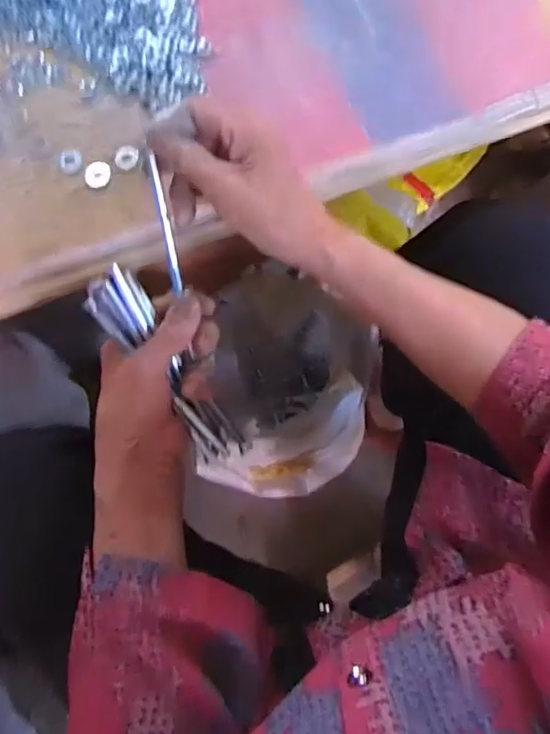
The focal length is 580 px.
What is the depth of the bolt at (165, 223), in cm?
37.8
